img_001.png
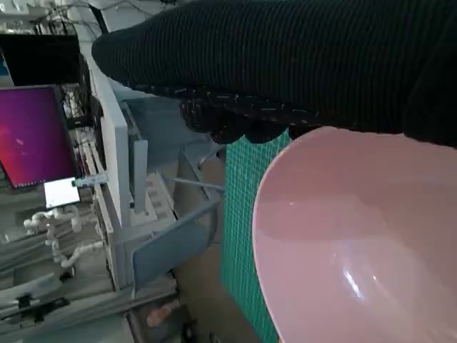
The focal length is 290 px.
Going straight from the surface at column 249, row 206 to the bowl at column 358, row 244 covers 6.7 inches.
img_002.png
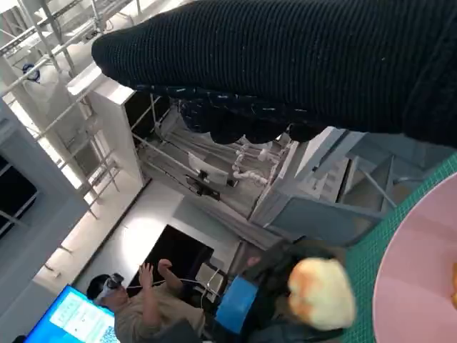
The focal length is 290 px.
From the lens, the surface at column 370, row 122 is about 2.8 inches away.
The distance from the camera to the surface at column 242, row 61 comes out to 2.9 inches.
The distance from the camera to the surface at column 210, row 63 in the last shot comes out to 3.0 inches.
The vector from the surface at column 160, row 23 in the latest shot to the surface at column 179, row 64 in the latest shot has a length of 0.5 inches.
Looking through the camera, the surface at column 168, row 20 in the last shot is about 3.1 inches away.
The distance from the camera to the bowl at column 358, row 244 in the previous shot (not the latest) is 9.8 inches.
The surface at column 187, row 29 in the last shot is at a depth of 3.0 inches.
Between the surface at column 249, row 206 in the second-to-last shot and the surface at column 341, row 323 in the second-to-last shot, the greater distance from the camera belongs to the surface at column 249, row 206 in the second-to-last shot.
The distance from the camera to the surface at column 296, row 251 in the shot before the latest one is 9.6 inches.
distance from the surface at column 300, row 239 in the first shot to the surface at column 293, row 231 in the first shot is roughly 0.4 inches
